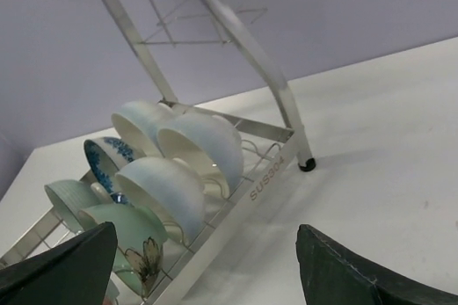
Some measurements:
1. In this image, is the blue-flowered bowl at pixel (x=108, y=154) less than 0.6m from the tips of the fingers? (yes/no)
Yes.
